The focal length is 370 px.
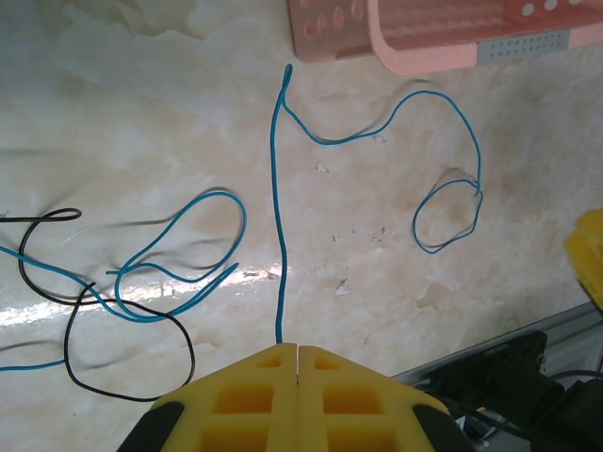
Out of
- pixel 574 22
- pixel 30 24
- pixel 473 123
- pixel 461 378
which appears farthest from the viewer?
pixel 461 378

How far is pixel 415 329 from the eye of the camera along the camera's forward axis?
0.343 m

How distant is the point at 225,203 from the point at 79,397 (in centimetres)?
14.0

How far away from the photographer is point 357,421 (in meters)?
0.060

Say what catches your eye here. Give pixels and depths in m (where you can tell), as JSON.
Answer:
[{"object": "pink basket", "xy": [424, 47], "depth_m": 0.166}, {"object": "black cable", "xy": [67, 332]}, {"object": "blue cable", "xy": [280, 235]}]

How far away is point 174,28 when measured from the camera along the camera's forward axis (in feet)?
0.617

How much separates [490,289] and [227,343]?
287 millimetres

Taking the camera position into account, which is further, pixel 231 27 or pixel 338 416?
pixel 231 27

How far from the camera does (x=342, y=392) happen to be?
0.238 feet

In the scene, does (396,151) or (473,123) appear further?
(473,123)

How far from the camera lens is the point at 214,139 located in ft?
0.697

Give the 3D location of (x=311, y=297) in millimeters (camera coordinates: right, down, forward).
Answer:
(12, 50, 275)

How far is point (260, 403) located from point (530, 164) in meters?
0.395

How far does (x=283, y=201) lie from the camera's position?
244mm

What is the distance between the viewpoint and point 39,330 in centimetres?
19.3

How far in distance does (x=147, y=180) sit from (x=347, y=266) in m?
0.156

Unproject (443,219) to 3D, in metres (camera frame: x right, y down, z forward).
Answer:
(0.130, -0.008, 0.324)

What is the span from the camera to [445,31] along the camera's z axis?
0.270 meters
